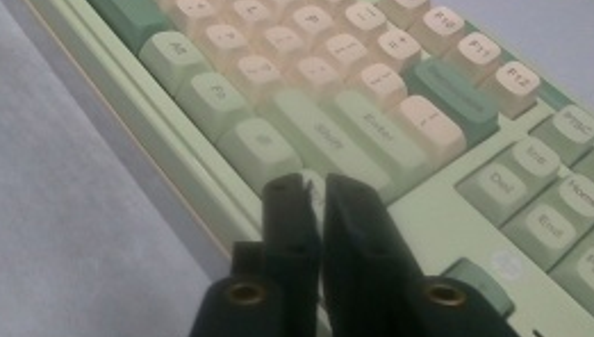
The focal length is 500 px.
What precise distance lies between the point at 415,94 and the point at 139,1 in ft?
0.347

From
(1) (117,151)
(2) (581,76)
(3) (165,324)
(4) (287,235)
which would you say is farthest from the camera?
(2) (581,76)

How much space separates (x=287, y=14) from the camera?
0.199 meters

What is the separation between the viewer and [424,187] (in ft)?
0.529

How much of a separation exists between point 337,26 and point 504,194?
3.54 inches

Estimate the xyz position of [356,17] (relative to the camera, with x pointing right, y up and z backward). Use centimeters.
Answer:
(2.3, 5.9, -20.0)

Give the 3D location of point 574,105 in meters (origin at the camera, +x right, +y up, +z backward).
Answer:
(0.111, 0.025, -0.206)

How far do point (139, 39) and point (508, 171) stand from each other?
0.432ft

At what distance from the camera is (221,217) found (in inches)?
5.70

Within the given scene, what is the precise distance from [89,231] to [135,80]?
0.171 ft

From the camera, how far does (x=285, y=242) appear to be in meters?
0.078

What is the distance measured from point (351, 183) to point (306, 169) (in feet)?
0.171

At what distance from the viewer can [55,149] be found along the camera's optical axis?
16.2 centimetres

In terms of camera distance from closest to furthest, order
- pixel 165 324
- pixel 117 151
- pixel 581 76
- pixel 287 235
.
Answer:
pixel 287 235, pixel 165 324, pixel 117 151, pixel 581 76

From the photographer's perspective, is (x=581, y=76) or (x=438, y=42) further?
(x=581, y=76)

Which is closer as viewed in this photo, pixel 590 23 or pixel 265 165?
pixel 265 165

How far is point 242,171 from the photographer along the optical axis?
0.149 meters

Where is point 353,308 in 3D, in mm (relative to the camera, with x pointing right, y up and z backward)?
(9, -22, -75)

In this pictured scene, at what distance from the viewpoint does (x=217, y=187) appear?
14.6 cm

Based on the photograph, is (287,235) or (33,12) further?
(33,12)

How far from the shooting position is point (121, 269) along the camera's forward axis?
14.2 cm

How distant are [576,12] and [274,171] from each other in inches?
11.62

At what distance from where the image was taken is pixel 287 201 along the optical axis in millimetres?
91
